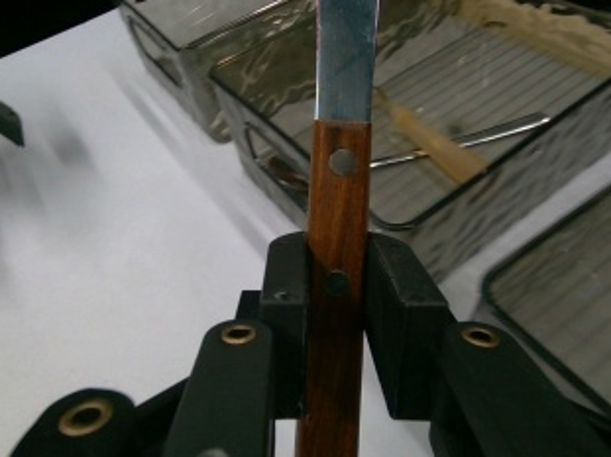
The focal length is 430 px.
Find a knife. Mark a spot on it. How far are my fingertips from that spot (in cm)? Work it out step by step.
Where the fingertips would meet: at (326, 260), depth: about 11.2 cm
Knife: at (334, 142), depth: about 8.9 cm
Forward = object depth - fingertip depth = 8.9 - 11.2 = -2.3 cm
Right of the fingertips: about 0.0 cm
Down from the fingertips: about -2.6 cm
Total distance = sqrt(forward^2 + right^2 + down^2) = sqrt((-2.3)^2 + 0.0^2 + (-2.6)^2) = 3.5 cm
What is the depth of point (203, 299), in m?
0.24
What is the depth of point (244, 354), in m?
0.06
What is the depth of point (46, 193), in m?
0.32
